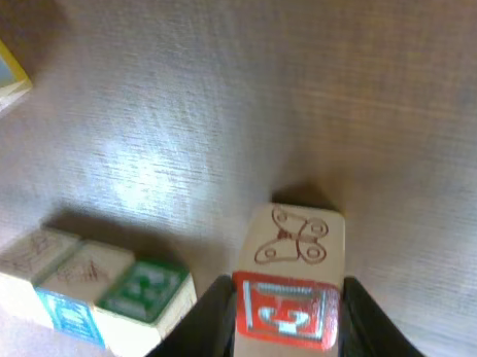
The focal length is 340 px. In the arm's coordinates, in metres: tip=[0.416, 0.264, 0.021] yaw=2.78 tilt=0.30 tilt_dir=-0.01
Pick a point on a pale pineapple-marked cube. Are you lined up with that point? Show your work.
Pale pineapple-marked cube: pixel (16, 268)
Going straight down, the gripper lands at: (284, 293)
Offset right in the picture ≈ -0.128 m
Offset up in the picture ≈ -0.035 m, after correcting for the viewing angle (in raw pixels, the point is above the landing spot)
Picture right, in the arm's axes = (cos(yaw), sin(yaw)) = (cos(2.78), sin(2.78)) = (-0.935, 0.354)
Picture up, in the arm's axes = (-sin(yaw), cos(yaw)) = (-0.354, -0.935)
Move = offset right · picture right + offset up · picture up = -0.128 · (-0.935, 0.354) + (-0.035) · (-0.354, -0.935) = (0.132, -0.013) m
New position = tip + move = (0.416, 0.264) + (0.132, -0.013) = (0.548, 0.251) m
Distance to move = √(0.132² + (-0.013)²) = 0.133 m
Lined up (within 0.02 m)? 0.133 ≥ 0.02, so no
